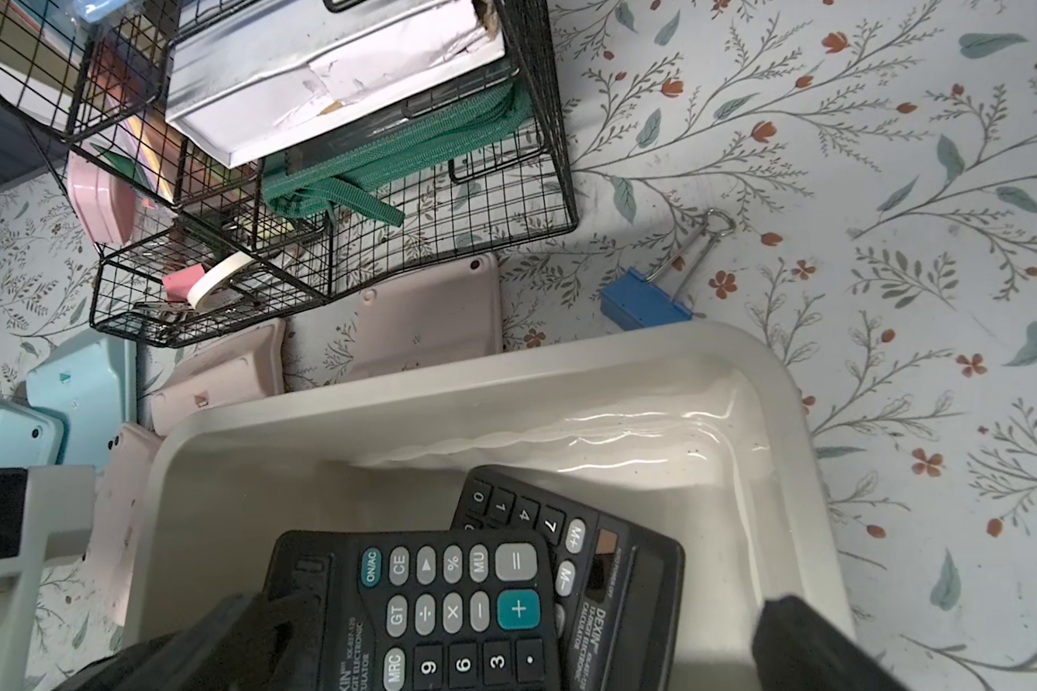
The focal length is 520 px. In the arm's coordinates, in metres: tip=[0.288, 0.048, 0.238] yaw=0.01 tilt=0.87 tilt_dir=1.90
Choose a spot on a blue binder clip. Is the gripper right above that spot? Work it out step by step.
Blue binder clip: at (649, 309)
Spot straight below the gripper: (648, 561)
Error right in the image: about 0.007 m
Error up in the image: about 0.137 m
Image right, in the arm's axes = (cos(yaw), sin(yaw)) = (cos(0.01), sin(0.01)) = (1.000, 0.010)
Image up, in the arm's axes = (-sin(yaw), cos(yaw)) = (-0.010, 1.000)
Move = error right * image right + error up * image up = 0.007 * (1.000, 0.010) + 0.137 * (-0.010, 1.000) = (0.006, 0.137) m
Goal = tip + move = (0.288, 0.048) + (0.006, 0.137) = (0.294, 0.185) m
Distance to move = sqrt(0.006^2 + 0.137^2) = 0.137 m
Lined up (within 0.02 m)? 0.137 >= 0.02, so no
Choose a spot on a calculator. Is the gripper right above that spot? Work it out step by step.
Calculator: at (456, 659)
Spot straight below the gripper: (648, 561)
Error right in the image: about -0.093 m
Error up in the image: about -0.043 m
Image right, in the arm's axes = (cos(yaw), sin(yaw)) = (cos(0.01), sin(0.01)) = (1.000, 0.010)
Image up, in the arm's axes = (-sin(yaw), cos(yaw)) = (-0.010, 1.000)
Move = error right * image right + error up * image up = -0.093 * (1.000, 0.010) + (-0.043) * (-0.010, 1.000) = (-0.093, -0.044) m
Goal = tip + move = (0.288, 0.048) + (-0.093, -0.044) = (0.195, 0.004) m
Distance to move = sqrt((-0.093)^2 + (-0.044)^2) = 0.103 m
Lined up (within 0.02 m)? 0.103 >= 0.02, so no
